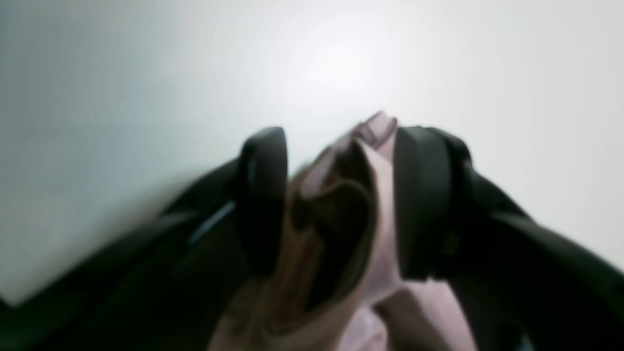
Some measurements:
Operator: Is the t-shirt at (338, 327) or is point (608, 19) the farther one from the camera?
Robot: Point (608, 19) is more distant.
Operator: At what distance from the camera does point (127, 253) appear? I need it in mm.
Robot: Approximately 66 mm.
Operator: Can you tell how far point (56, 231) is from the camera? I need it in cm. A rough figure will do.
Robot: 13 cm from the camera.
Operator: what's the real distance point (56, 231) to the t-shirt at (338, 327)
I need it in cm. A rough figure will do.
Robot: About 10 cm, straight-line.
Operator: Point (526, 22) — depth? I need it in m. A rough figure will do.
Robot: 0.21 m from the camera.
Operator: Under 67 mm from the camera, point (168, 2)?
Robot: no
